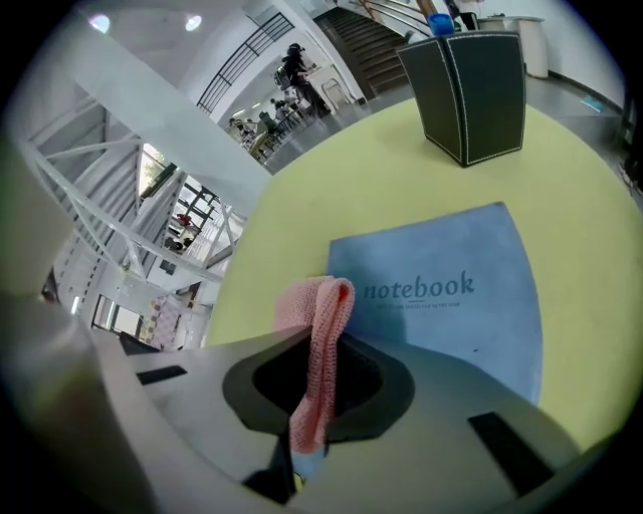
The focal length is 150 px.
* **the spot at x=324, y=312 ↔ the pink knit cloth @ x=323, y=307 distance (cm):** 0.3
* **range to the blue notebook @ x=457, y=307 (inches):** 2.7
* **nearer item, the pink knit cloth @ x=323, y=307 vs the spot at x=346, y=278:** pink knit cloth @ x=323, y=307
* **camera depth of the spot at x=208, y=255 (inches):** 29.1
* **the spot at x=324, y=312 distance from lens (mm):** 94
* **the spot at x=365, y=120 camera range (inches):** 10.4
